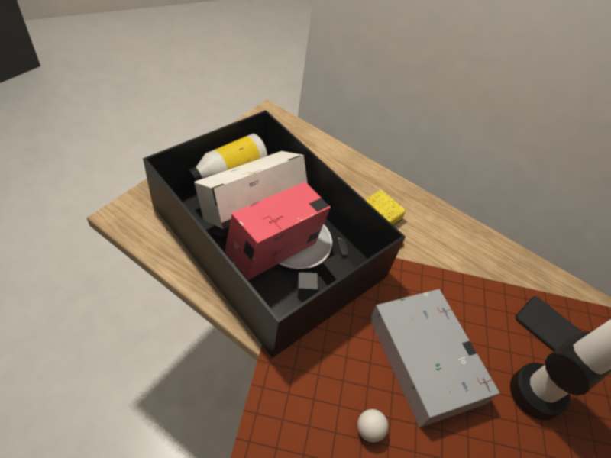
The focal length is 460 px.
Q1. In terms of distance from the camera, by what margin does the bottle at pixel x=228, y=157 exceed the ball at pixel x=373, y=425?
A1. 0.192 meters

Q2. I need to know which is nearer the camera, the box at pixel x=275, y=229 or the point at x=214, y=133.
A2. the box at pixel x=275, y=229

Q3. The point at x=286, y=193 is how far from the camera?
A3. 0.766 meters

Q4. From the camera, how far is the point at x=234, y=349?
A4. 1.408 meters

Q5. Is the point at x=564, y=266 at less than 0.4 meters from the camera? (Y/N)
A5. N

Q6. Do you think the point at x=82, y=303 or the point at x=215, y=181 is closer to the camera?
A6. the point at x=215, y=181

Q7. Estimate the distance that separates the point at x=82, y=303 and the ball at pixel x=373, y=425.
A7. 1.134 meters

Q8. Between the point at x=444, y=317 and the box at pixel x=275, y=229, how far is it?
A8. 0.308 meters

